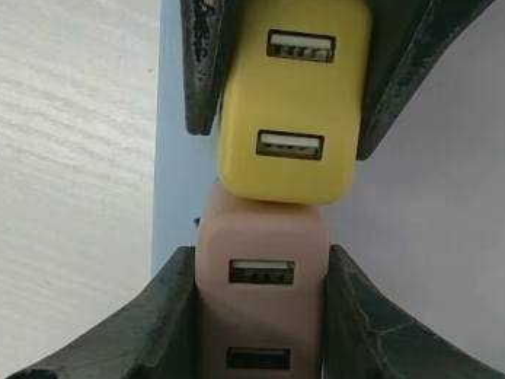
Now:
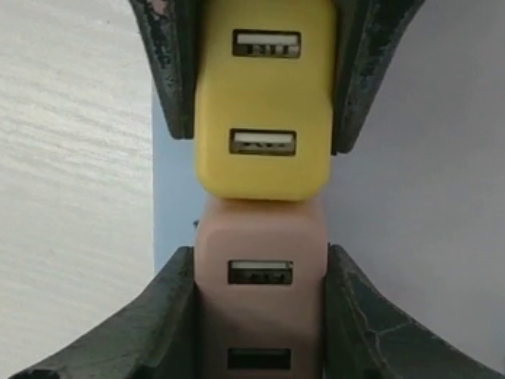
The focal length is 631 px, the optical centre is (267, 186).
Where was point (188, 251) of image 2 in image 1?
on the gripper
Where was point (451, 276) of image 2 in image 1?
[440, 324]
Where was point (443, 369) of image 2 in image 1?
on the gripper
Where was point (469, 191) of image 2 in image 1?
[463, 245]
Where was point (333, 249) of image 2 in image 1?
on the gripper
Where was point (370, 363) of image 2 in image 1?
on the gripper
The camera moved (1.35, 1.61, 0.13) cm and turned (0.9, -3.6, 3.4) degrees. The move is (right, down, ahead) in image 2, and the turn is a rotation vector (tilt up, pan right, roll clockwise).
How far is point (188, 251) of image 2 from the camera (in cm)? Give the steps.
Match in image 1: it moves with the camera, so can't triangulate
Estimated depth ≈ 13.6 cm
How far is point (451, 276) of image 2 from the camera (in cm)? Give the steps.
Match in image 1: (440, 324)
Lens distortion: small
Corrected for the turn = (440, 324) rotated by (-0.9, 3.6, -3.4) degrees = (493, 325)
Shift in y = 325 − 276 = 49 px
Pixels from centre = 325 − 186 = 139 px
Depth = (focal length × move down − pixels from centre × move ahead) / shift = (631 × 1.61 − 139 × 0.13) / 49 = (1015.91 − 18.07) / 49 = 997.84 / 49 = 20.4 cm
